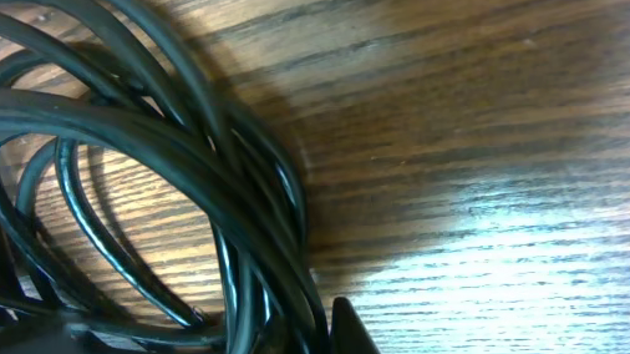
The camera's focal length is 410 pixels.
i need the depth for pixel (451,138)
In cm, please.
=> I'd estimate 8.2cm.
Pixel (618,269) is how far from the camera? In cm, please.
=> About 8.5cm from the camera.
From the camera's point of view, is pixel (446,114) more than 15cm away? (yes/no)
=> no
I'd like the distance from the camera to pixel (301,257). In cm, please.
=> Pixel (301,257) sits about 9.6cm away.
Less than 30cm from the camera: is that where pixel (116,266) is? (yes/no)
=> yes
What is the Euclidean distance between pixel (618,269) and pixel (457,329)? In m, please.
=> Roughly 0.039m in a straight line.
